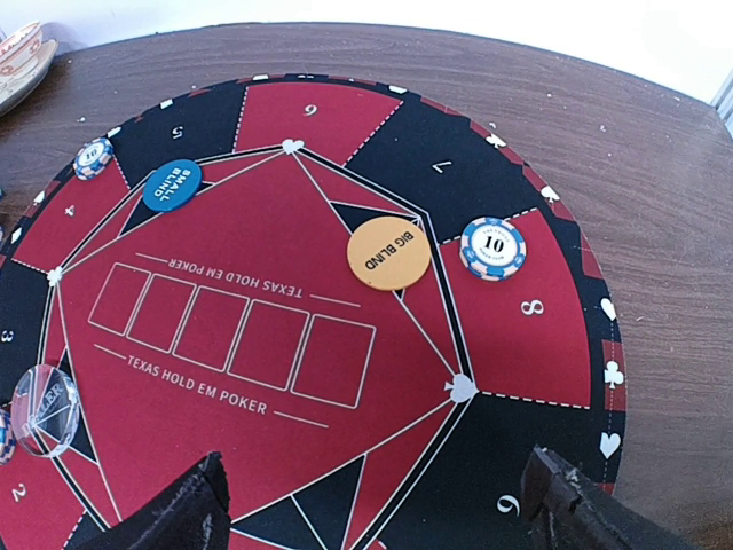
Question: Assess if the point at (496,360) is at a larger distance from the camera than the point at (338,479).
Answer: Yep

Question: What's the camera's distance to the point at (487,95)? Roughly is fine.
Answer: Roughly 309 millimetres from the viewpoint.

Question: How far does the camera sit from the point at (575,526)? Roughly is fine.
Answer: Its depth is about 64 millimetres.

